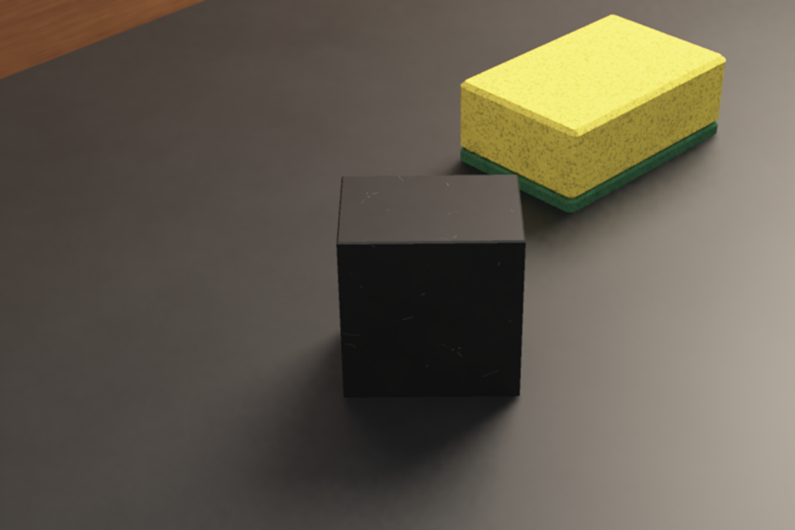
* **the sponge at pixel x=590, y=111 or the block at pixel x=431, y=286 farther away:** sponge
* **measured depth of the spot at x=567, y=214 (millimeters):** 574
* **line length the spot at x=625, y=255 to the spot at x=154, y=226 (millimeters):** 183
* **viewer distance to the spot at x=154, y=226 (millimeters):** 571
* **dist the sponge at pixel x=590, y=111 to the spot at x=513, y=107 (millimeters):** 31
* **3D distance between the block at pixel x=431, y=286 and the spot at x=334, y=302 (millimeters):** 79
* **the spot at x=438, y=256 depth (millimeters):** 448
* **3D dist the spot at x=438, y=256 to the spot at x=358, y=89 (millimeters):** 236
